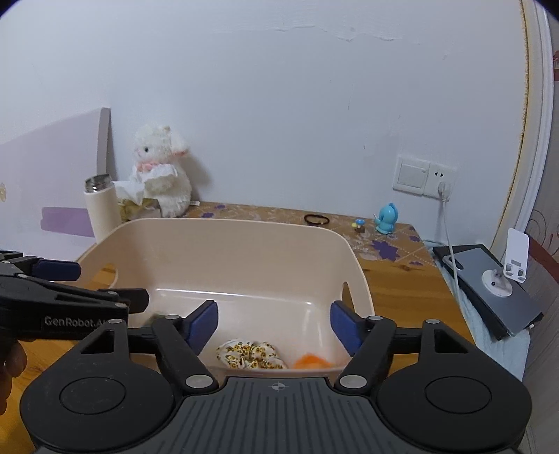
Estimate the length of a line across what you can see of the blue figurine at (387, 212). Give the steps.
Actual size ~ 7.4 cm
Endpoints: (381, 233), (391, 202)
Size in the image = sqrt((391 - 381)**2 + (233 - 202)**2) = 33 px
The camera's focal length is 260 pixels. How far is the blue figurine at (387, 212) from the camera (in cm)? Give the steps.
Depth = focal length * actual size / size in the image = 260 * 7.4 / 33 = 58.3 cm
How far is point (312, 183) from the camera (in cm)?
62.2
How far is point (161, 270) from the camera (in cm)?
35.3
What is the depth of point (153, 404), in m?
0.045
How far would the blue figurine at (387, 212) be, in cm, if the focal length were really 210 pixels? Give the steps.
Depth = focal length * actual size / size in the image = 210 * 7.4 / 33 = 47.1 cm
